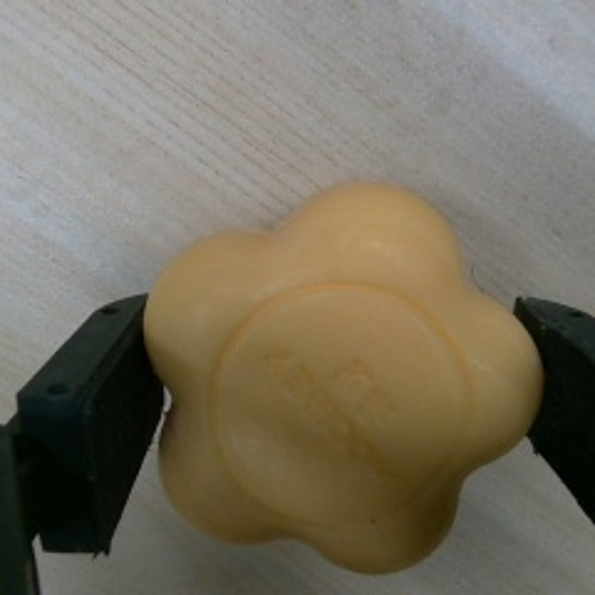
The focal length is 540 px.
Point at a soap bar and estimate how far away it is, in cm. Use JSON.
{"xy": [350, 373], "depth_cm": 7.0}
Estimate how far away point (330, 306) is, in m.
0.070
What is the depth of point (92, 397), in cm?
6.7
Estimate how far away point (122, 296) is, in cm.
11.3
